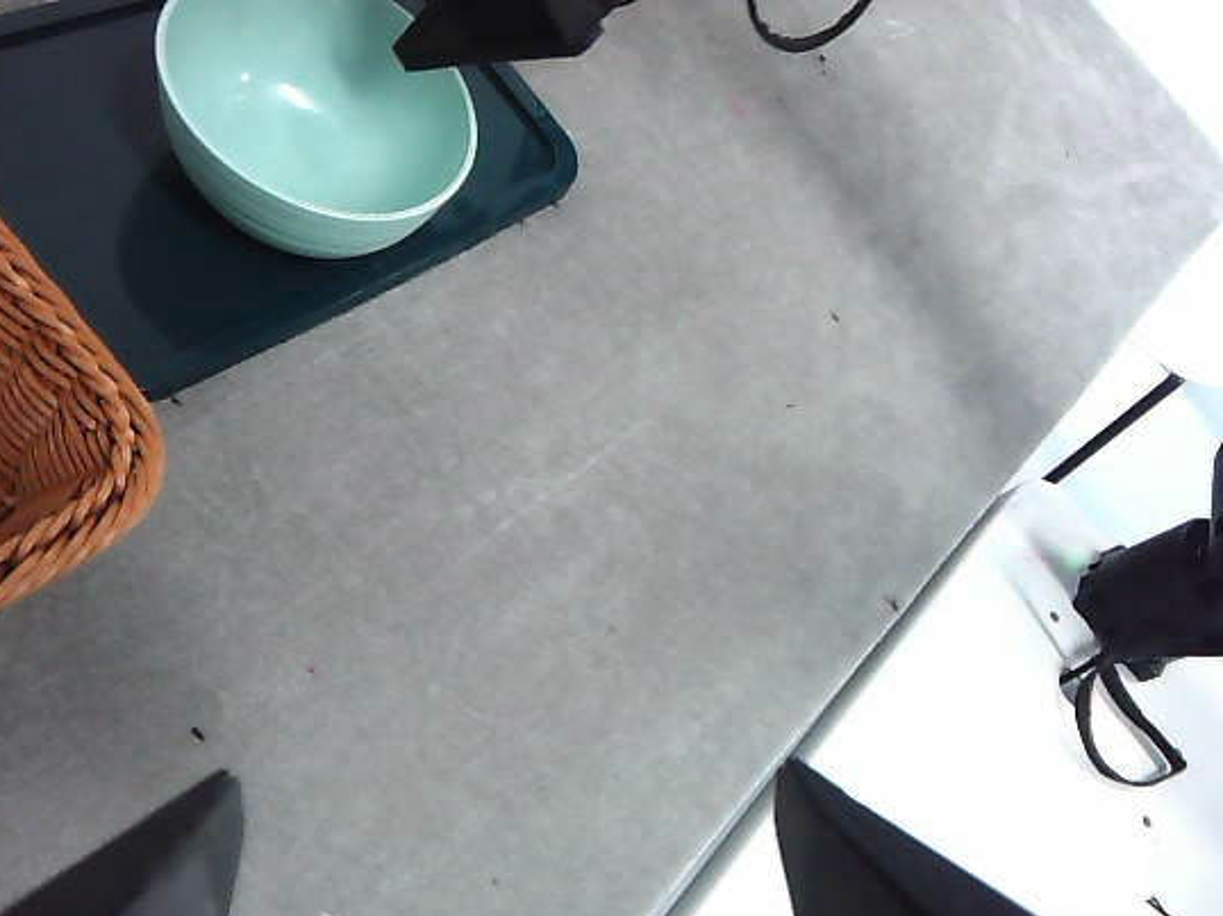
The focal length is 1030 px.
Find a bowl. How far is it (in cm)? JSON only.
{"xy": [317, 126], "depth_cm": 44.1}
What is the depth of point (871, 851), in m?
0.097
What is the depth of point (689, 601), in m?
0.440
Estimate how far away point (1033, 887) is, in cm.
45.6
